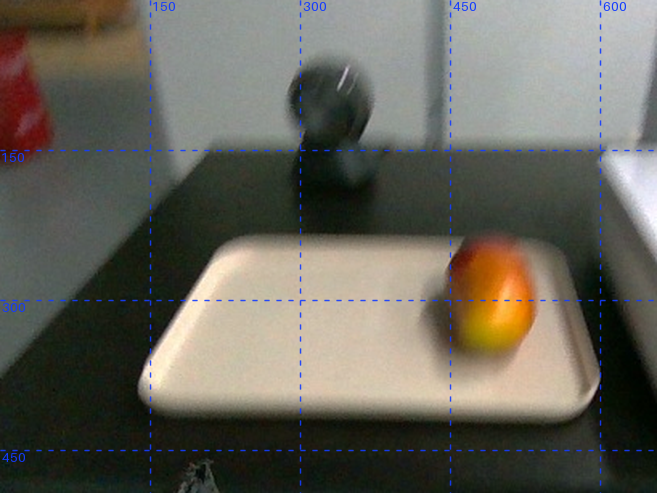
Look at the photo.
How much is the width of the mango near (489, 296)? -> 0.062 m
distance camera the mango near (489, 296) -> 0.438 m
